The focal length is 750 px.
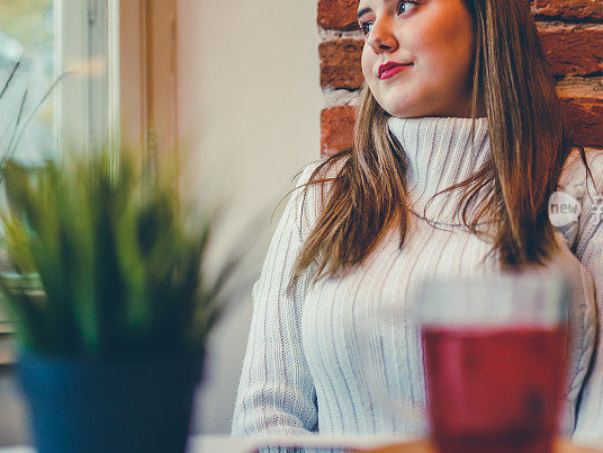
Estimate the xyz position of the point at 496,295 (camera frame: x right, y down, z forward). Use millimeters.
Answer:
(100, 35, 377)

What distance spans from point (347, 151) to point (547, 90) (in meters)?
0.36

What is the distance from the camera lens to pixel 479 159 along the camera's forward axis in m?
1.19

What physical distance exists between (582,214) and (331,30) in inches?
23.8

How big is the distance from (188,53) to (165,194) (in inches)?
47.8

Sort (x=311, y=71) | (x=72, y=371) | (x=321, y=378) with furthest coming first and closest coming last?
(x=311, y=71)
(x=321, y=378)
(x=72, y=371)

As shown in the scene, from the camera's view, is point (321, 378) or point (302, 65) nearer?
point (321, 378)

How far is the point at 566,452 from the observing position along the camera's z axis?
45 centimetres

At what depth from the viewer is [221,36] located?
5.12 feet

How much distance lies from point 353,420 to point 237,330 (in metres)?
0.49

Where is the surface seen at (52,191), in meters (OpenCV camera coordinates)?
(-0.14, -0.02, 0.41)

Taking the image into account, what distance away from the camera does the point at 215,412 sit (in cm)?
151

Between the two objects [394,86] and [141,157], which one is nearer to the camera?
[141,157]

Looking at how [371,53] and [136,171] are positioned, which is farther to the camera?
[371,53]

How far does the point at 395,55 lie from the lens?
3.90 feet

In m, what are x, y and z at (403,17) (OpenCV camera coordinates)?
(0.17, -0.34, 1.20)

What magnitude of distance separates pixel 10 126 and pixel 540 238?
101cm

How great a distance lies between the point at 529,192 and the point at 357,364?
1.15 feet

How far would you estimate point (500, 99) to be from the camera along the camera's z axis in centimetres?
118

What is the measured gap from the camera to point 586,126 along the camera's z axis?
1236mm

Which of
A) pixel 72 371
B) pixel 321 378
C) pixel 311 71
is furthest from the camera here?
pixel 311 71

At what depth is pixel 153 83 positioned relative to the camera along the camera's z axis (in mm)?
1564

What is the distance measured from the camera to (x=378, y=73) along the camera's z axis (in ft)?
3.96
